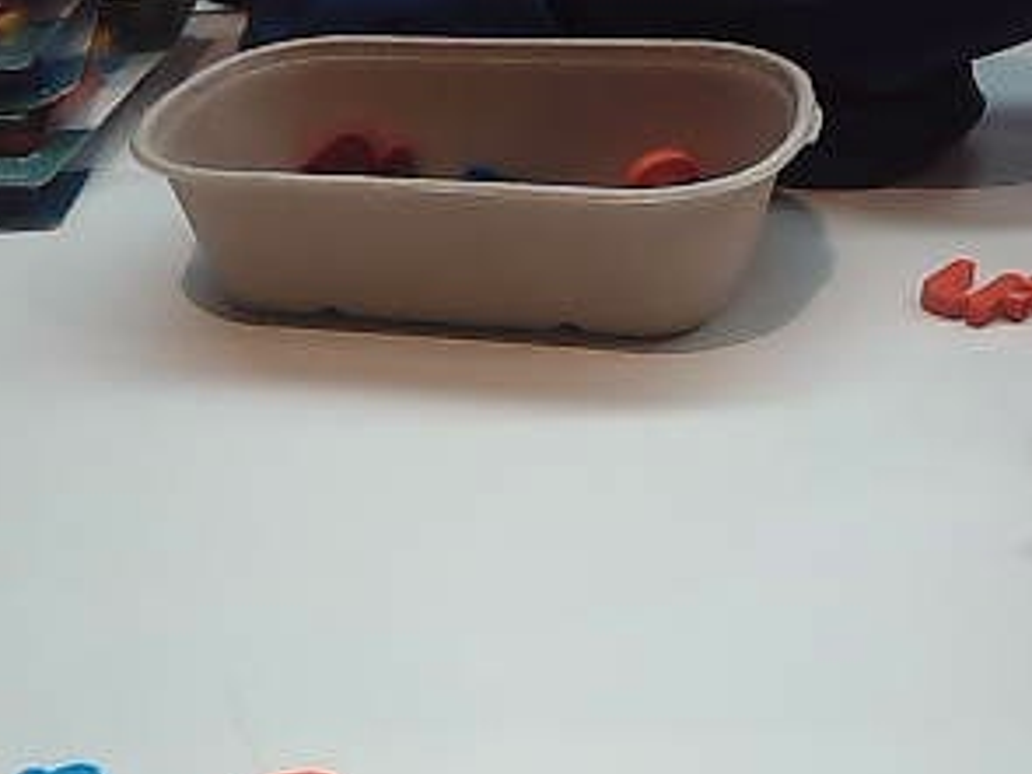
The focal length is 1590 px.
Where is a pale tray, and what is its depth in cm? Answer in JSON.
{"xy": [477, 187], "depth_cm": 40.6}
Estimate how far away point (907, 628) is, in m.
0.328
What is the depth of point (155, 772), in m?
0.308
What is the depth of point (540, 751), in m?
0.305
